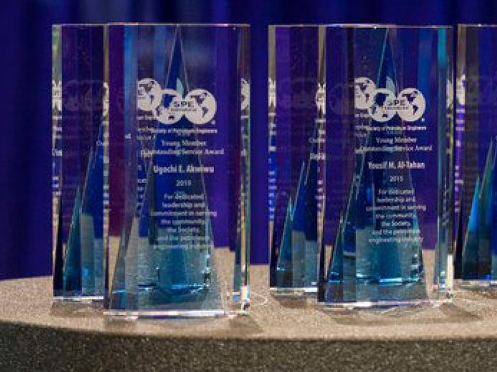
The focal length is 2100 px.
[INFO] the glass award at (x=178, y=168) overall length: 0.20m
[INFO] estimated width of the glass award at (x=178, y=168): 0.10m
[INFO] distance between the trophy base at (x=169, y=313) and the glass award at (x=178, y=168): 0.10m
